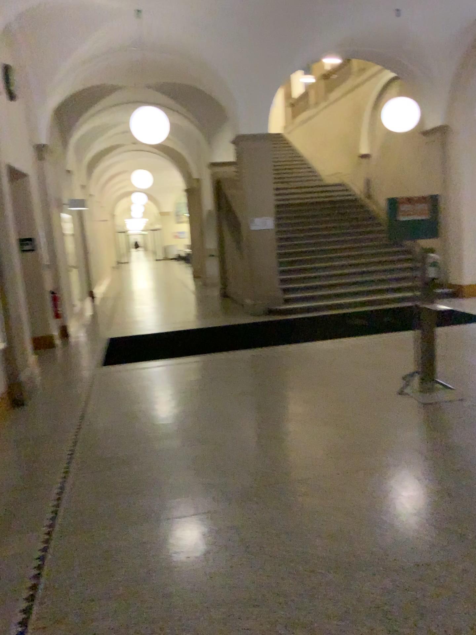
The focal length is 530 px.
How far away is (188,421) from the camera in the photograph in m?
4.60

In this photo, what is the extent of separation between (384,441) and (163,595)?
6.77ft

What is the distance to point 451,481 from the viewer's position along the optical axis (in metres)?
3.24

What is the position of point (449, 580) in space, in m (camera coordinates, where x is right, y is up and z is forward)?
(0.96, -1.22, 2.37)

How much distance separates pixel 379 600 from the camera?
2.27 metres

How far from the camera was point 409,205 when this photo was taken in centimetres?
498

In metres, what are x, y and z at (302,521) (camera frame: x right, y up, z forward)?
(0.36, -1.16, 2.91)

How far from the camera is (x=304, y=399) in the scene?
4961mm

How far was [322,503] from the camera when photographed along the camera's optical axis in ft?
10.1

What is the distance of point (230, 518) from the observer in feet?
9.82

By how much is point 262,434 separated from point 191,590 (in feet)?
6.09

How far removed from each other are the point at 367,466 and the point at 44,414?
3085 mm

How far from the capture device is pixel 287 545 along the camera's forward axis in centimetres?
270

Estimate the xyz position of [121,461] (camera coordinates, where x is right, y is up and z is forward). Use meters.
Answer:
(-0.84, -1.10, 3.83)

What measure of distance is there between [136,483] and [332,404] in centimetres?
201

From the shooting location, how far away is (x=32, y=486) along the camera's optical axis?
3.54 metres
